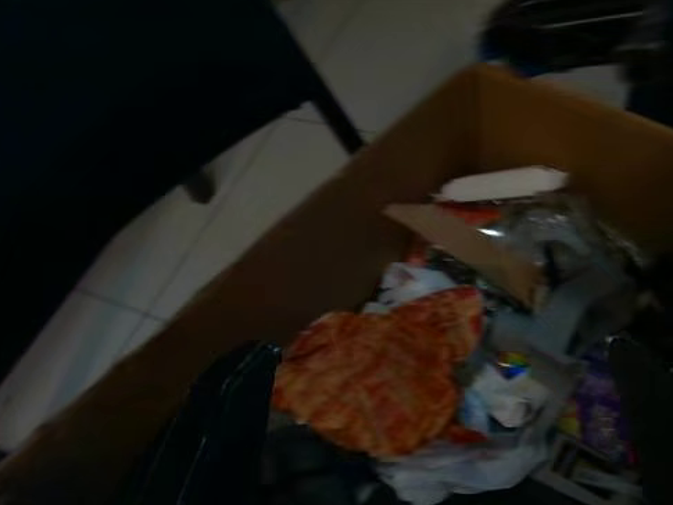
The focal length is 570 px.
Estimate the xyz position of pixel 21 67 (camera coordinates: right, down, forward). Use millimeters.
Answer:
(-198, -117, 377)

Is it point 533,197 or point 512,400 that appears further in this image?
point 533,197

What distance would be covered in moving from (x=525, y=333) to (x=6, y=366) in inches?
14.07

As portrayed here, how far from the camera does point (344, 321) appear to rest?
0.420m

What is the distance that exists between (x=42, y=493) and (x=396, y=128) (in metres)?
0.340

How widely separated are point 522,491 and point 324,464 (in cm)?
14.2

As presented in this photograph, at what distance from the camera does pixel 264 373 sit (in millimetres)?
103

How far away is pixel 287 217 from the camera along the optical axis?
1.324 ft

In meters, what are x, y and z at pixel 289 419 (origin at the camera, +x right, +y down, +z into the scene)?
(-0.030, 0.109, 0.370)

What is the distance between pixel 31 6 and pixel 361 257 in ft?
0.928

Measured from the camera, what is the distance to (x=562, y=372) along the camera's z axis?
14.60 inches

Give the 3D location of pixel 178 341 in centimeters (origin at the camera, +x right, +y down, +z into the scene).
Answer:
(-10.4, 6.0, 38.4)

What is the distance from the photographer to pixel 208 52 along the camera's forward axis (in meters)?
0.438

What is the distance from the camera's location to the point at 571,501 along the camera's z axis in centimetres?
37.4

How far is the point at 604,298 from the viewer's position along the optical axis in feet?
1.249

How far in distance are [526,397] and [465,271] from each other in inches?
4.55

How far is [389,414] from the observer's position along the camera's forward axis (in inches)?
13.48

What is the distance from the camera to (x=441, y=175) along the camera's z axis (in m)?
0.494

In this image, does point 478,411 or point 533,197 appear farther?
point 533,197

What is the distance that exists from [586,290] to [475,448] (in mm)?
133
